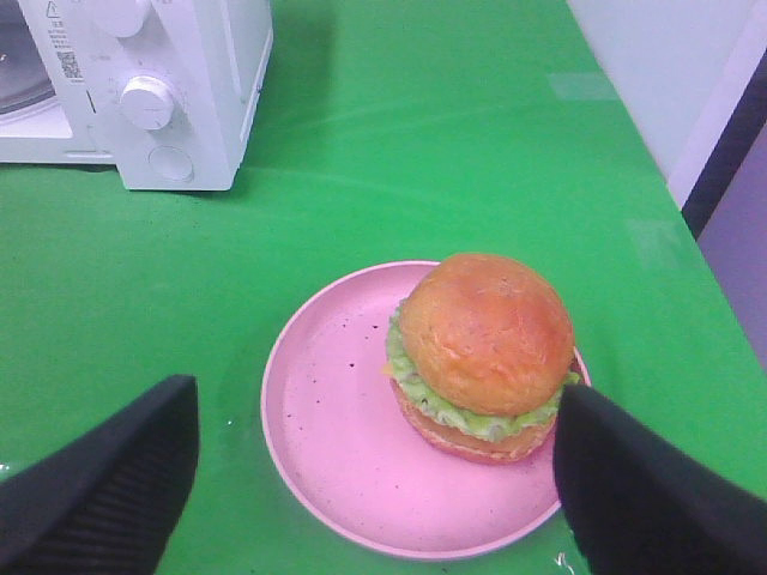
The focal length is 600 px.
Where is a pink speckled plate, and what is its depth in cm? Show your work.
Position in the image: (340, 443)
Edge pixels: (309, 300), (487, 553)
Size in the image = √((487 − 309)² + (553 − 300)²) = 309 px
Physical size ≈ 19.1 cm
Depth = focal length × physical size / size in the image = 600 × 19.1 / 309 = 37.1 cm
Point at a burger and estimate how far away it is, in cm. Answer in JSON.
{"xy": [484, 355], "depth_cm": 31.6}
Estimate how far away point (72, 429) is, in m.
0.389
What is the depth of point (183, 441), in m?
0.110
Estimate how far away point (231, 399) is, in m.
0.402
